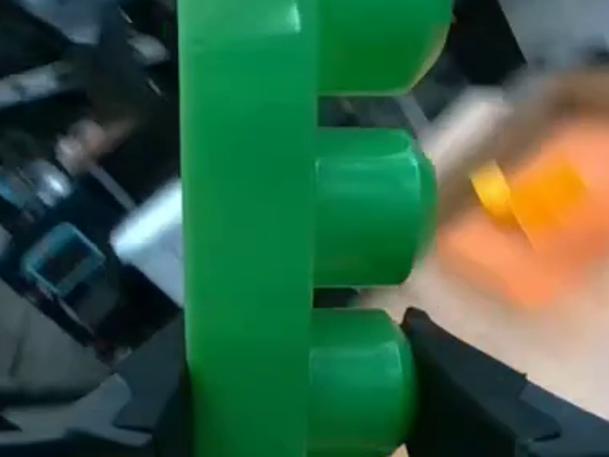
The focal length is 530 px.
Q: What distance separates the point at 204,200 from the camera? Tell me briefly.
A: Depth: 72 millimeters.
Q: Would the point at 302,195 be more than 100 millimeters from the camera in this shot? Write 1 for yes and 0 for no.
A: 0
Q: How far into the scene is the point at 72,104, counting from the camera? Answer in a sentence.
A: The camera is 257 millimeters from the point at 72,104.
